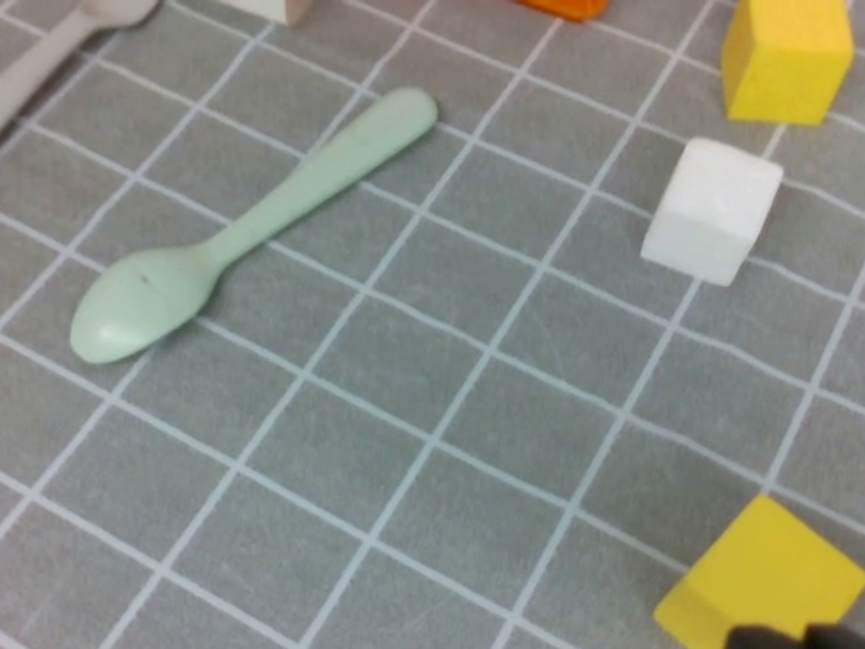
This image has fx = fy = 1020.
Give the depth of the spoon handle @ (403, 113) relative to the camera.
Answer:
14.5 in.
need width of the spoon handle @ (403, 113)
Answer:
0.6 in.
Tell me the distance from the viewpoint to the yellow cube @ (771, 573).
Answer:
10.4 in.
